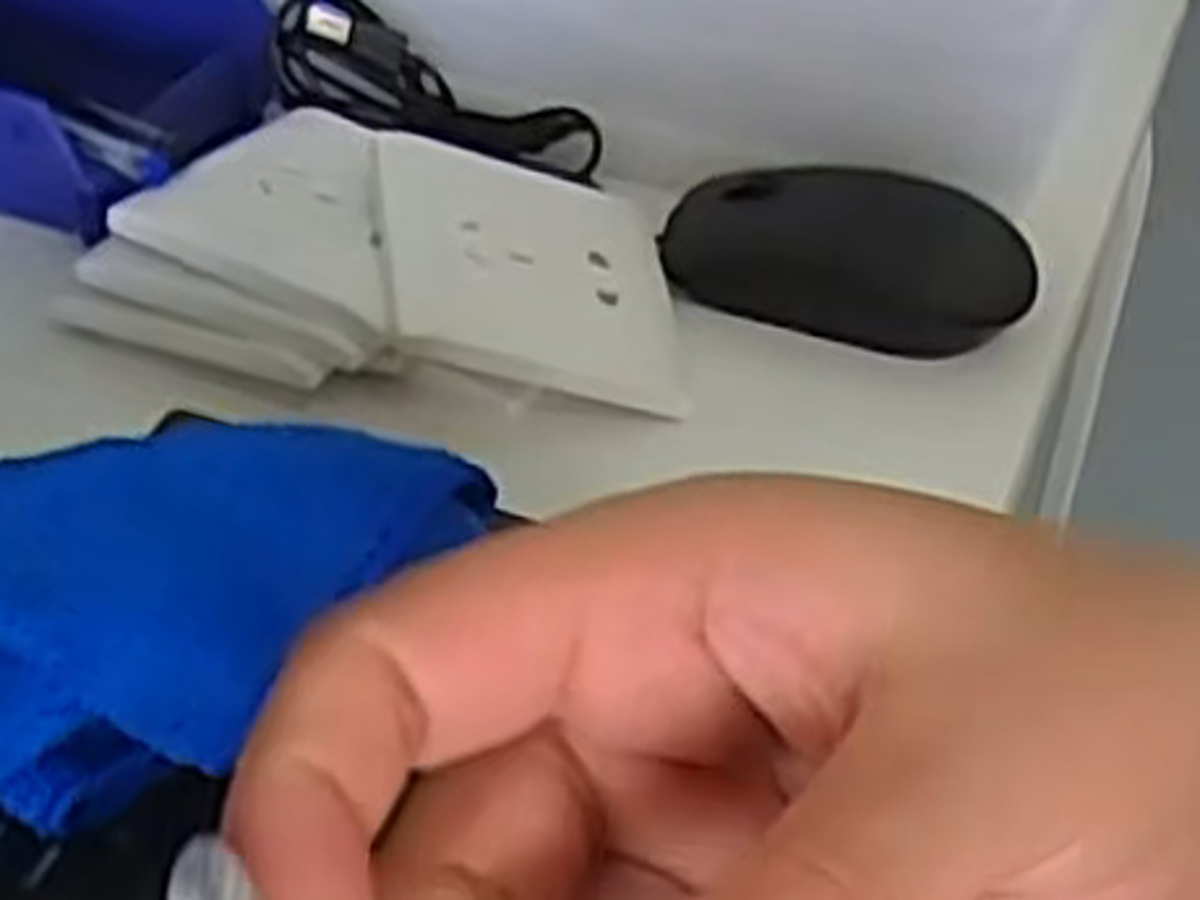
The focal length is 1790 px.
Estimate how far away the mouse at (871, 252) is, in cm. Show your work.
Endpoints: (670, 210), (1036, 301)
Real size ~ 11.2 cm
Size in pixels = sqrt((1036 - 670)**2 + (301 - 210)**2) = 377 px
Depth = focal length * real size / size in pixels = 1790 * 11.2 / 377 = 53.2 cm
